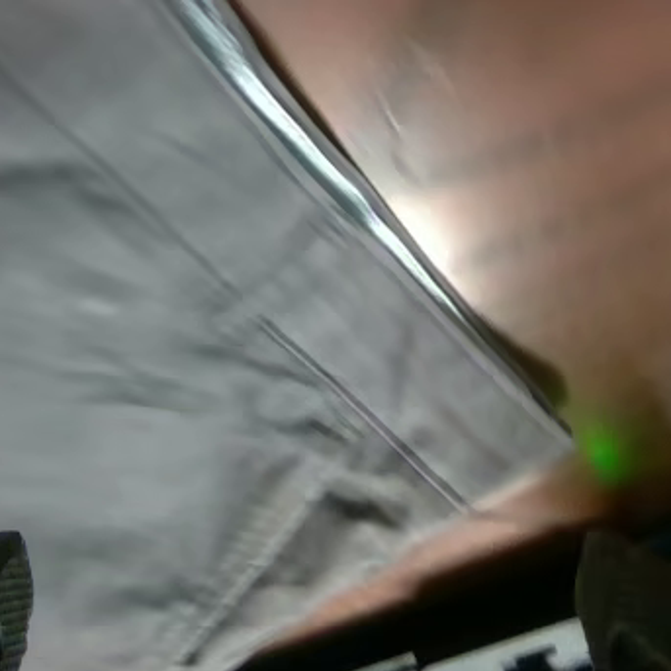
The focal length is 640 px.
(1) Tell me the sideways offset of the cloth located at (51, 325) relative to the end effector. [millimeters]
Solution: left by 68 mm
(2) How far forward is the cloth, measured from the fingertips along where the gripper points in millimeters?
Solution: 89 mm
